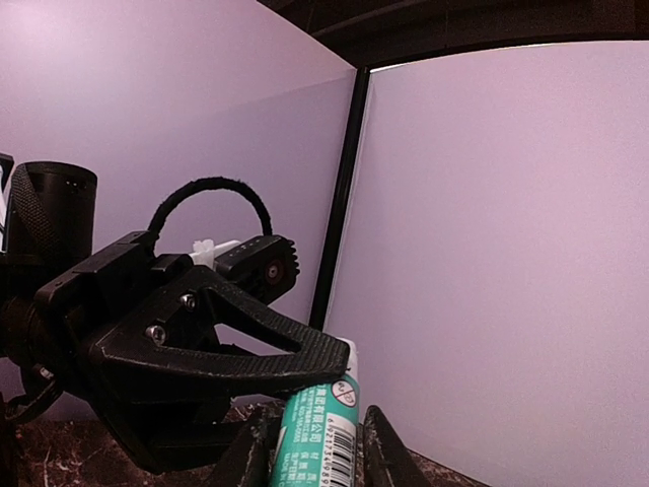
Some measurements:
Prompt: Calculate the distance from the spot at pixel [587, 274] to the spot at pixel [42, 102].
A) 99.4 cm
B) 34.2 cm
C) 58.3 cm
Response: A) 99.4 cm

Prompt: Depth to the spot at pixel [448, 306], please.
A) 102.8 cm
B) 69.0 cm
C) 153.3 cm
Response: B) 69.0 cm

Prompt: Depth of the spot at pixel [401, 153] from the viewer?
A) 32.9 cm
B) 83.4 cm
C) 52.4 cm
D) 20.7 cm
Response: B) 83.4 cm

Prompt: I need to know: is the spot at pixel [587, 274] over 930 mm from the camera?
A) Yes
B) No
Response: B) No

